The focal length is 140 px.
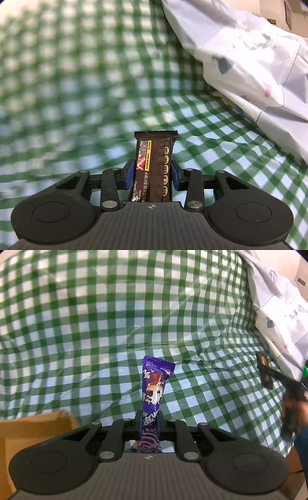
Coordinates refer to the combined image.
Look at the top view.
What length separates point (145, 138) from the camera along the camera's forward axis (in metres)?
0.134

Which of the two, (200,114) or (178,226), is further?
(200,114)

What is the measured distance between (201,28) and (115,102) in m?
0.360

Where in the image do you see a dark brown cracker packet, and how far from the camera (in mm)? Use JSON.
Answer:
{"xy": [155, 163], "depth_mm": 117}

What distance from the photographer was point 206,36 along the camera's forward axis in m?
0.368

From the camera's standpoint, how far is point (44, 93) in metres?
0.282

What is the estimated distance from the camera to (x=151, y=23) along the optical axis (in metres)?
0.369

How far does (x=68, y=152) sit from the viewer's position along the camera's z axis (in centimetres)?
29.3

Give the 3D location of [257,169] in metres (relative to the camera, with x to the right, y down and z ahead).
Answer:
(0.224, 0.088, 0.241)

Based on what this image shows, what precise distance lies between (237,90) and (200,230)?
446 mm

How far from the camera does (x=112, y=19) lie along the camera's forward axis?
0.314 meters

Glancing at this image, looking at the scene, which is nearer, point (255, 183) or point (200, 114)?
point (255, 183)

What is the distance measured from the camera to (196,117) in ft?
1.315

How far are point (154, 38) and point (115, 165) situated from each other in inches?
14.91

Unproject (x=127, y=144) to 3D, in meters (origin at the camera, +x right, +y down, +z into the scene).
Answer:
(-0.059, 0.036, 0.324)

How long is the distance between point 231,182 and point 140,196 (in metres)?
0.066

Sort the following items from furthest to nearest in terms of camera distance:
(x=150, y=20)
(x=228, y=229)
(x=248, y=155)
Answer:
(x=150, y=20) → (x=248, y=155) → (x=228, y=229)

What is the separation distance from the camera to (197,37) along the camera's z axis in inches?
14.25
